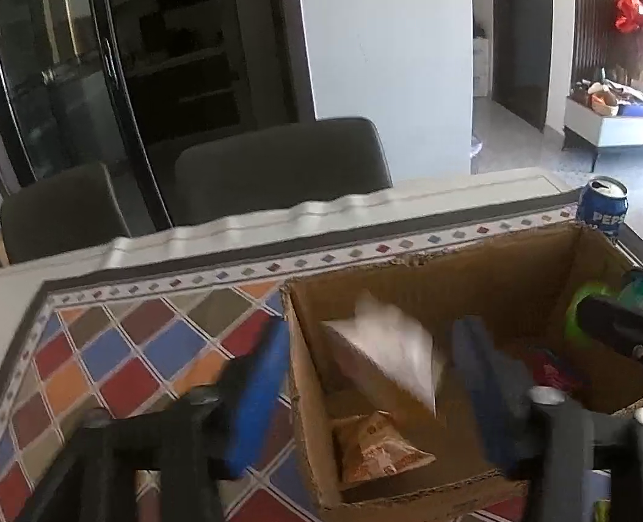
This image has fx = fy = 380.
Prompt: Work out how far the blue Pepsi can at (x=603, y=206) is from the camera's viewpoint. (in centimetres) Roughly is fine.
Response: 33 cm

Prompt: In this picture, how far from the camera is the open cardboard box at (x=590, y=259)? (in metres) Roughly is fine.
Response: 0.23 m

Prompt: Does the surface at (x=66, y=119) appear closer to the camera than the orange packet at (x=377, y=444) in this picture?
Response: no

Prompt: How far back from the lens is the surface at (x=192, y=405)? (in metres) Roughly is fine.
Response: 0.09 m

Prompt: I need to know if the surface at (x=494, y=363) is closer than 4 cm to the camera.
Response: no

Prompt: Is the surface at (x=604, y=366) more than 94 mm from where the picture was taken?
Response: yes

